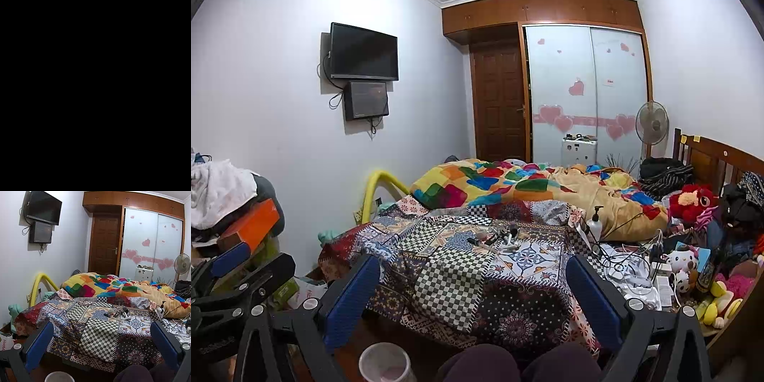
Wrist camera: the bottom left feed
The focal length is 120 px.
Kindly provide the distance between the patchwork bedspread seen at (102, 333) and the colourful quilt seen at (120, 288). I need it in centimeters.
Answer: 55.5 centimeters
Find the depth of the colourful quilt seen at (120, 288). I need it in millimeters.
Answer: 1061 millimeters
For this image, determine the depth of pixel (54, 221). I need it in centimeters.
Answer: 147.5 centimeters
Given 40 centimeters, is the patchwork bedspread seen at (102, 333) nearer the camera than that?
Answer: no
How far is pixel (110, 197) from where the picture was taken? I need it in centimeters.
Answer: 215.0 centimeters
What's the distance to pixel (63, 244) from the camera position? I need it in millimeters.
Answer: 2062 millimeters
